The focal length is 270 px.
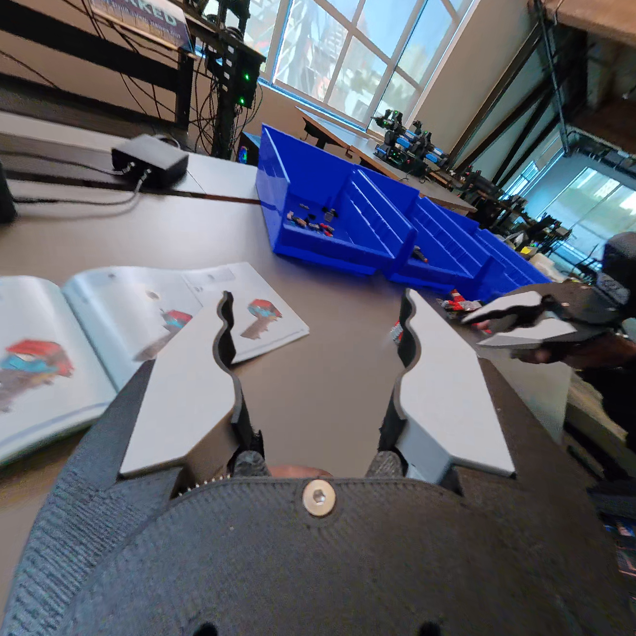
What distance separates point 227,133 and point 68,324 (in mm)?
1652

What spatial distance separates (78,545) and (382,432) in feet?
0.79

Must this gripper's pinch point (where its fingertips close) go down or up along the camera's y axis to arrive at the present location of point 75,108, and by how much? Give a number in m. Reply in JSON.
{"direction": "up", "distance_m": 1.100}

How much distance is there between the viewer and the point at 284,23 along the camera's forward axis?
2214 mm

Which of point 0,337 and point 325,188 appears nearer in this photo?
point 0,337

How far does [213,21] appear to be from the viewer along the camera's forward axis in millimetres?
1359

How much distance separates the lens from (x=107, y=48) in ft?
4.66

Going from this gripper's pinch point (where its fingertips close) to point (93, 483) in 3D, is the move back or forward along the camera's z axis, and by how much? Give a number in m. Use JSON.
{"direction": "back", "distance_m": 0.096}

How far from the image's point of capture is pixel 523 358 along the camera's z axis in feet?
1.14

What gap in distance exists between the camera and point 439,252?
2.028 ft

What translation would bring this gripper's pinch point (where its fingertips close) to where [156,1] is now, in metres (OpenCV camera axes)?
(-0.573, -1.111, 0.797)

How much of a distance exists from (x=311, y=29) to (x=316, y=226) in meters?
3.06

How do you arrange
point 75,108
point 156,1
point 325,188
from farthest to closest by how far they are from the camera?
point 75,108, point 156,1, point 325,188

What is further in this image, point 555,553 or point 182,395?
point 182,395

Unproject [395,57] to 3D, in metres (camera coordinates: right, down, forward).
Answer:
(0.878, -2.969, 3.041)

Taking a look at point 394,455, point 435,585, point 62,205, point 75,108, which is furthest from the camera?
point 75,108

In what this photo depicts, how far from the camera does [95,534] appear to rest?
0.05m

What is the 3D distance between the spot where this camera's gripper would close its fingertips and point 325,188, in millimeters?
531

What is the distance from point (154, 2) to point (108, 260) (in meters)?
1.31

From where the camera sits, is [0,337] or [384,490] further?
[0,337]

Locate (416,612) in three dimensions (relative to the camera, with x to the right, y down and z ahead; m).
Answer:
(0.014, 0.042, 0.038)

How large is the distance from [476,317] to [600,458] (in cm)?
31.9

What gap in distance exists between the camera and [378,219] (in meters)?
0.48

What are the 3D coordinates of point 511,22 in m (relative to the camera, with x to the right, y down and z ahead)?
(2.573, -3.939, 3.552)

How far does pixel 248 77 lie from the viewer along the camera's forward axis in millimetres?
1123

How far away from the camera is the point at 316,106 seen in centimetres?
287.3

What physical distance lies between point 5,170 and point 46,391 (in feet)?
0.97
